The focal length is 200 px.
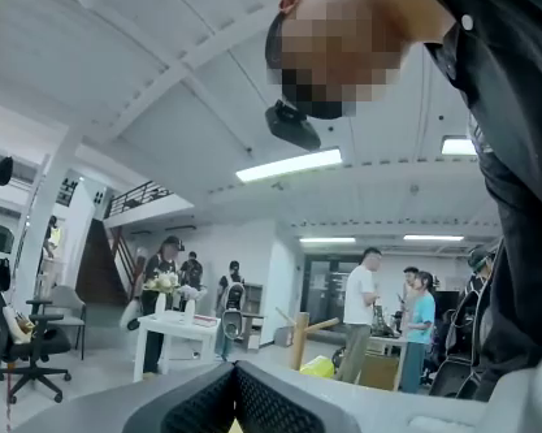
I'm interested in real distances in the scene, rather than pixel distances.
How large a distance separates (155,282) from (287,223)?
3.75 metres

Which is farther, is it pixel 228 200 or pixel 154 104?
pixel 228 200

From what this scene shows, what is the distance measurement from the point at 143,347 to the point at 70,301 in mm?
1500

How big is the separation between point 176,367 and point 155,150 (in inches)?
120.42

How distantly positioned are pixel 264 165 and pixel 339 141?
3.097ft

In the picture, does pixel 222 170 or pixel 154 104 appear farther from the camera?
pixel 222 170

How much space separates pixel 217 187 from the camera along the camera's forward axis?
11.706 ft

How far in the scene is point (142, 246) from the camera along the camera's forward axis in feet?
18.47

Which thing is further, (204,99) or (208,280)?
(208,280)

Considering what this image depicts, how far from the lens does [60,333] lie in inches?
32.81

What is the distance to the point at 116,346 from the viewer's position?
1782 millimetres

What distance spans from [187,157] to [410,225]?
4407mm

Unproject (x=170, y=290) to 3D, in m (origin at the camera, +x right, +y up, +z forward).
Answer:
(-0.801, -0.579, 1.363)

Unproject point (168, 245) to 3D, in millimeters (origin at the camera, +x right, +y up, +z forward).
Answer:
(-1135, -288, 1978)

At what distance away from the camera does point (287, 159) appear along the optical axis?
2.12 meters

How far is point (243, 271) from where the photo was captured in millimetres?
4128

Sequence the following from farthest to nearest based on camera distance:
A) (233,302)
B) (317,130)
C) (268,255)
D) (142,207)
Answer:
(142,207) → (268,255) → (233,302) → (317,130)

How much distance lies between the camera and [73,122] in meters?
1.68

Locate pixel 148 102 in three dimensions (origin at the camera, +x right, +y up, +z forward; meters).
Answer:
(-1.142, 1.209, 1.670)

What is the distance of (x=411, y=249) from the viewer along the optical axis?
497.2cm

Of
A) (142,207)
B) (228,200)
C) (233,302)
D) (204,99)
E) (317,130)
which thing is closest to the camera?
(204,99)

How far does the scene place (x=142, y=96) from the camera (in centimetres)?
169.6

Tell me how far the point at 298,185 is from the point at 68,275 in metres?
4.94
